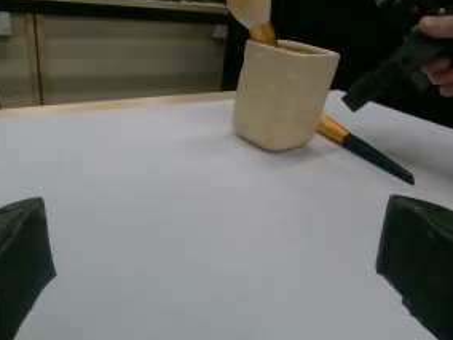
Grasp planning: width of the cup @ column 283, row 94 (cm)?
It measures about 9.5 centimetres.
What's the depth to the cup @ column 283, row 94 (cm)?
That's 35.7 centimetres.
